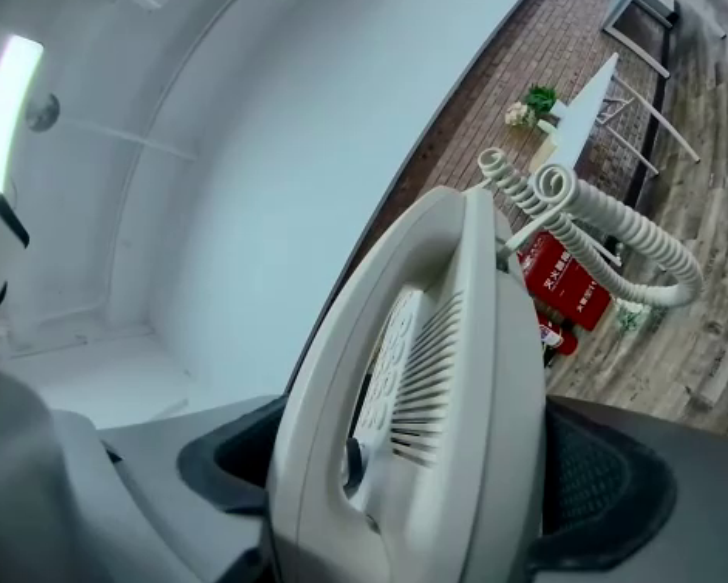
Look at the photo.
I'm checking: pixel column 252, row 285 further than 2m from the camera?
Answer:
no
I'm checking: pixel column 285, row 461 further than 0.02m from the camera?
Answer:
yes
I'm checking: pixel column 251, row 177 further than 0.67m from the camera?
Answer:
yes
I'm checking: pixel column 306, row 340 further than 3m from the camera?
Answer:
no
